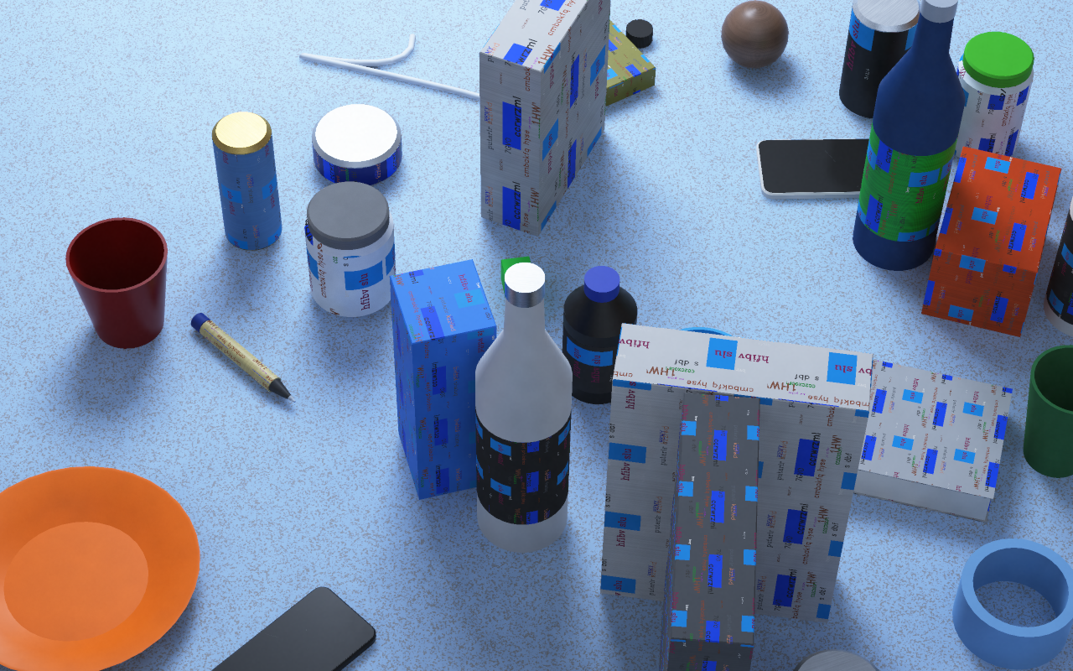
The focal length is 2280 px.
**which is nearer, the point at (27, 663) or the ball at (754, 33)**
point at (27, 663)

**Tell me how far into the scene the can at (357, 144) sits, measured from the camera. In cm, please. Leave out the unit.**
215

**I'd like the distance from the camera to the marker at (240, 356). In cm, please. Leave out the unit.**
200

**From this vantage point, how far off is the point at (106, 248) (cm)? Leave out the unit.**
202

